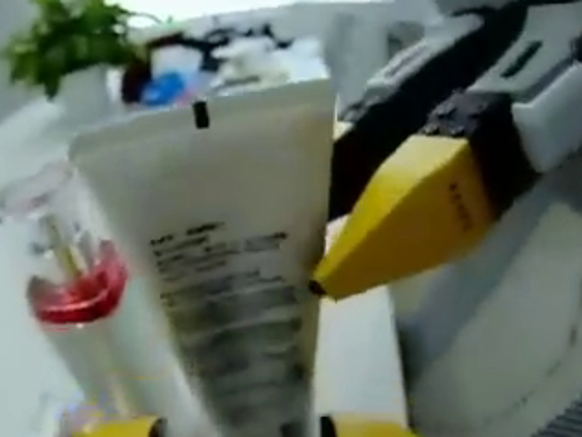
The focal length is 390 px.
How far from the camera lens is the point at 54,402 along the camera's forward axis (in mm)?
186

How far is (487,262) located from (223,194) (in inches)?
7.74

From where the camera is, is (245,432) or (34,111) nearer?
(245,432)

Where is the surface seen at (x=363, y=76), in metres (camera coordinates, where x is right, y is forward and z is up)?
(0.406, 1.981, 0.755)

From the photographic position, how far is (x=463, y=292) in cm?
23.2

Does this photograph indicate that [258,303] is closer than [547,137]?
No

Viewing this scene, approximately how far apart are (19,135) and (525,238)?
1127 mm

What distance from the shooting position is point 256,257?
0.326 feet

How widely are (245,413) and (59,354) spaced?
7.9 cm

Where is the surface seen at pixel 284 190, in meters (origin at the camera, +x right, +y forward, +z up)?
(-0.001, 0.092, 0.006)

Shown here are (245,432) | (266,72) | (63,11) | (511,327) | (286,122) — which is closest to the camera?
(286,122)

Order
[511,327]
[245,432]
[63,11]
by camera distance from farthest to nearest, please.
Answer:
[63,11], [511,327], [245,432]

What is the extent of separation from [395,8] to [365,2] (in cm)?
15.5

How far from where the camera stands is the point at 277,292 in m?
0.11

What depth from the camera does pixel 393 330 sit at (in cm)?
25.7

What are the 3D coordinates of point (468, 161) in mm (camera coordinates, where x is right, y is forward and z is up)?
(42, 85, 14)

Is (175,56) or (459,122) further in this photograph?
(175,56)

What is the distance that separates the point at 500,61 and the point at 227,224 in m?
0.10

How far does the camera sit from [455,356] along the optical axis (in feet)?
0.79

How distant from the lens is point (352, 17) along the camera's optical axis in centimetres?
184.6

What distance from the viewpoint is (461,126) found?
0.09m

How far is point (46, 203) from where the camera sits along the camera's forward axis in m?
0.11

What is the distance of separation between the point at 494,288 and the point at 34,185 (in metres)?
0.25
